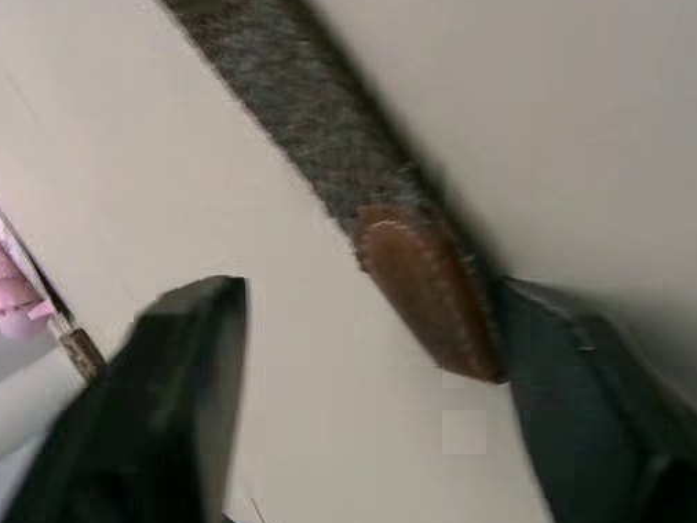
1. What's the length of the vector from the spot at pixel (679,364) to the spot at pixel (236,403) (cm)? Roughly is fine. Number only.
7
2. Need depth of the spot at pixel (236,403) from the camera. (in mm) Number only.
85
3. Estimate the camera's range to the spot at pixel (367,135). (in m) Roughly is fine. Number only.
0.09
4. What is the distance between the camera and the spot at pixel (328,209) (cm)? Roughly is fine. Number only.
10
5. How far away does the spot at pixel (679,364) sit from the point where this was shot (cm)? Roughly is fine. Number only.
8
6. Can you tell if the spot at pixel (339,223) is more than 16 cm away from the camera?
no
